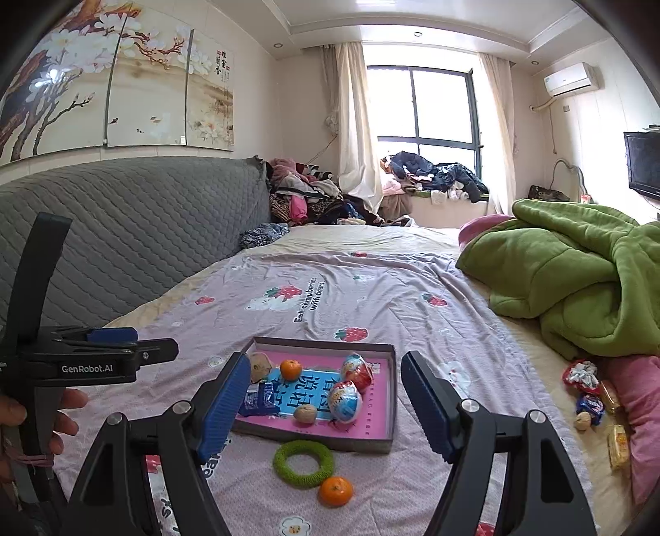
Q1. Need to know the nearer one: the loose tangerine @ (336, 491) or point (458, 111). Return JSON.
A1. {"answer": "loose tangerine @ (336, 491)"}

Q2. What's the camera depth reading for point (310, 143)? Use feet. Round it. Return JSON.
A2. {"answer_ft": 8}

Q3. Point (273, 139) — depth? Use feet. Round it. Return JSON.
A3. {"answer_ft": 8}

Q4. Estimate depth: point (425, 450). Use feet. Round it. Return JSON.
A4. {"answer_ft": 1}

